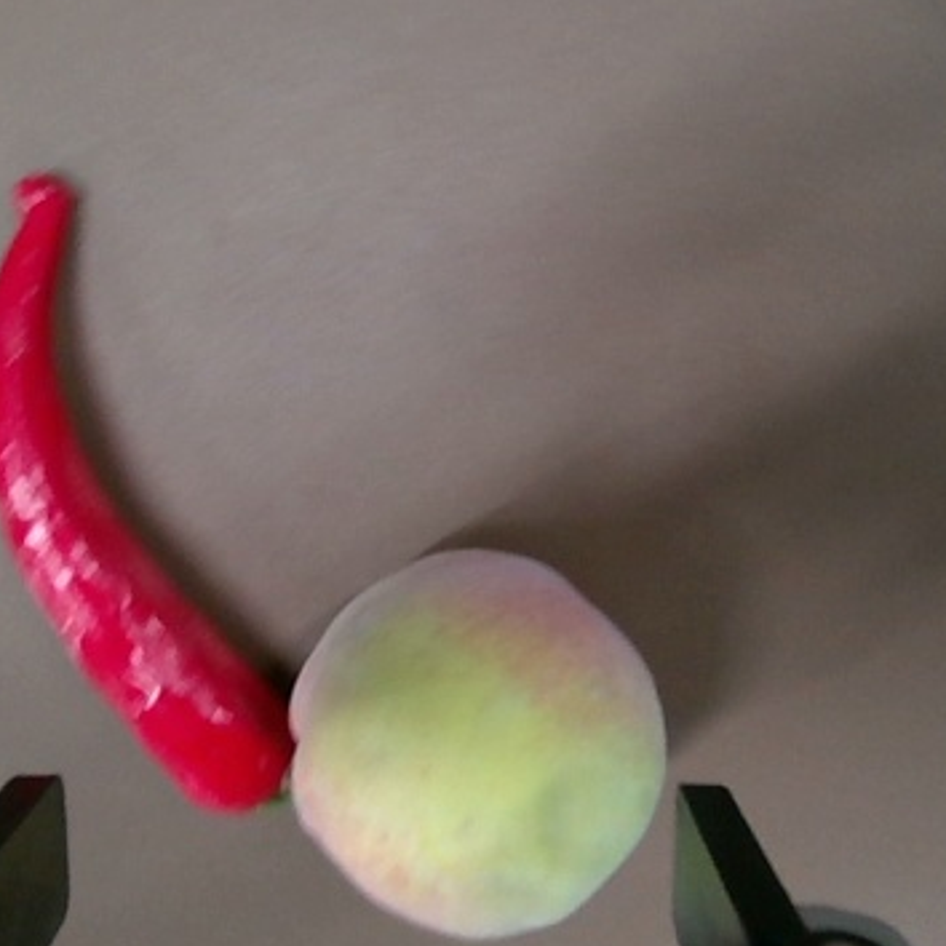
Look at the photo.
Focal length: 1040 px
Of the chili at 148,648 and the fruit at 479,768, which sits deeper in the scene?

chili

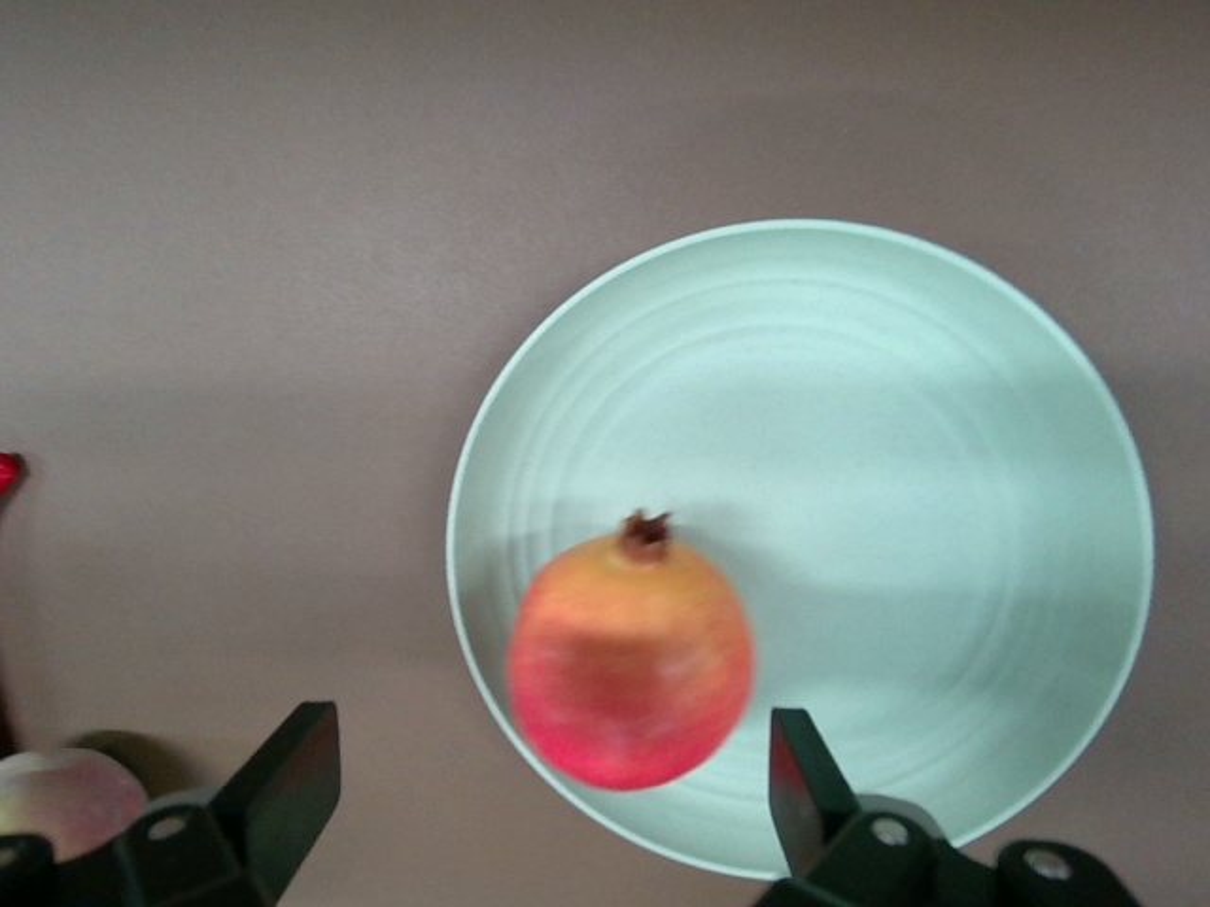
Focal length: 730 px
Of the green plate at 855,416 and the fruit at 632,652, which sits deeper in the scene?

green plate

